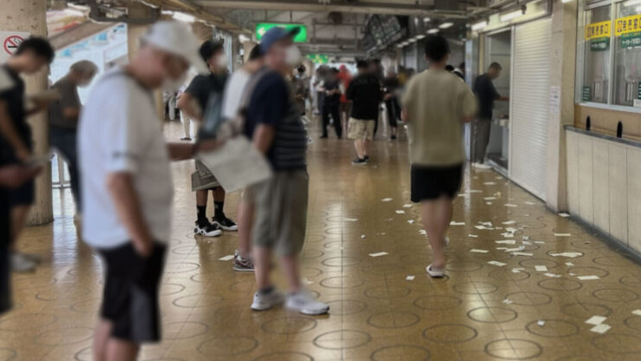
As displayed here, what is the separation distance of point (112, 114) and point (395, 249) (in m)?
4.09

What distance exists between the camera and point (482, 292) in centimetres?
482

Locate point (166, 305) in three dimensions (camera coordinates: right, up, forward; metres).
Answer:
(-1.06, -0.86, 4.60)

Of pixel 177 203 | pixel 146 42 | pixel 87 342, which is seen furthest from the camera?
pixel 177 203

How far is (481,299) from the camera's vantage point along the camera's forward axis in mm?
4669

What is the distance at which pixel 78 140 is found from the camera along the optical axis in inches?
101

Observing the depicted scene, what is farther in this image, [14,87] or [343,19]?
[343,19]

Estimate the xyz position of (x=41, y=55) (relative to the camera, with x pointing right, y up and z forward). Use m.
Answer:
(-1.12, 0.50, 2.68)

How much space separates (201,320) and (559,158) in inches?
192

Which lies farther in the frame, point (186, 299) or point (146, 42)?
point (186, 299)

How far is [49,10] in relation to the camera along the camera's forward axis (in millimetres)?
14667

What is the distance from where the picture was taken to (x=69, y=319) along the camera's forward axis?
4.35 metres

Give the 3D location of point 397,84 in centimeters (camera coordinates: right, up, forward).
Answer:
(47, 58, 405)

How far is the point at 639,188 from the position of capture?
559cm

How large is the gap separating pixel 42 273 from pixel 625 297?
14.5 feet

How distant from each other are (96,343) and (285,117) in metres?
1.26

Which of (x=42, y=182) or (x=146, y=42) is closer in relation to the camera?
(x=146, y=42)

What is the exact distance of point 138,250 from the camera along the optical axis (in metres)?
2.41

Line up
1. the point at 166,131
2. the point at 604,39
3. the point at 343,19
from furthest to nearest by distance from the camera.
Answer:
the point at 343,19, the point at 166,131, the point at 604,39

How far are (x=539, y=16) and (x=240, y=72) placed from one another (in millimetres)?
6710

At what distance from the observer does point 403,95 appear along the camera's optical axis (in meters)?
3.97

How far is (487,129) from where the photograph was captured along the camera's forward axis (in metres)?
11.1

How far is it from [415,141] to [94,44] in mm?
21823
